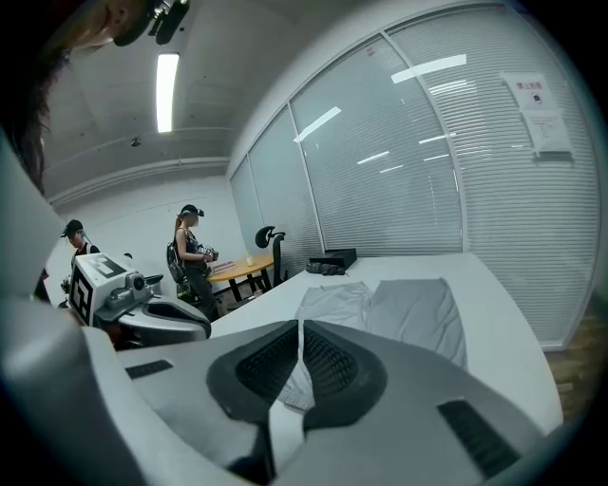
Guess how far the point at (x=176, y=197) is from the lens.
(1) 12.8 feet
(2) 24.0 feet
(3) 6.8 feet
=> 3
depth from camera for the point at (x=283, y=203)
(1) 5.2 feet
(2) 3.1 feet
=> 1
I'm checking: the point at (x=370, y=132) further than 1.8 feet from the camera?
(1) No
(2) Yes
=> 2
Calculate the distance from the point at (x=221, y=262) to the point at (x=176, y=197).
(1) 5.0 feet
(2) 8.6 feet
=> 1
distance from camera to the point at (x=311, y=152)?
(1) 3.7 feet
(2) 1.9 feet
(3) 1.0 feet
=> 1
